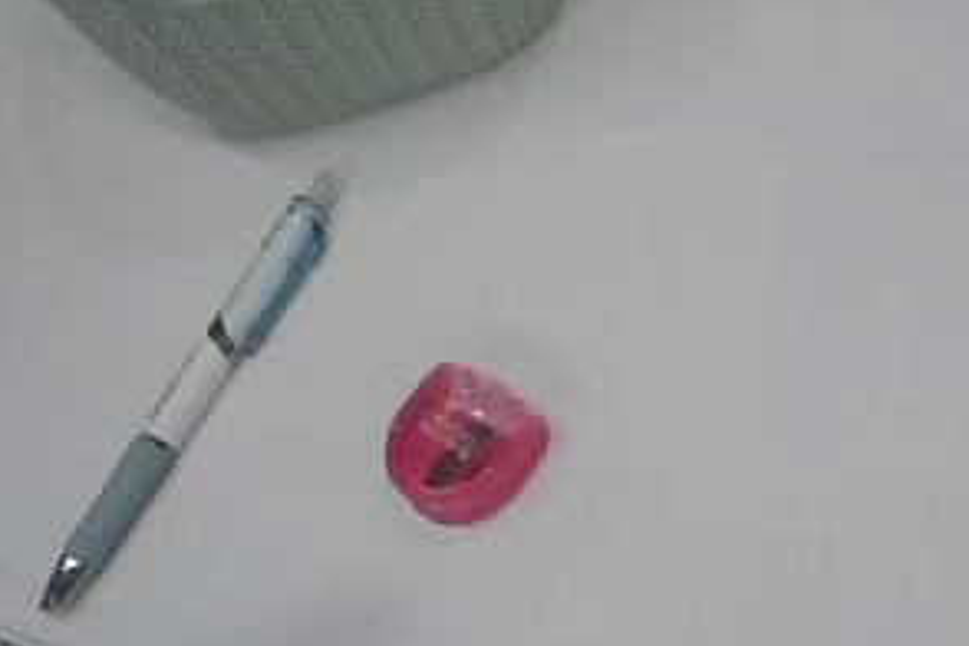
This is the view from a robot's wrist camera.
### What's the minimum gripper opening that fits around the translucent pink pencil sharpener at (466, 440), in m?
0.038 m

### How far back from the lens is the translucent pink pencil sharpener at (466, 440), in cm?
42.9 cm

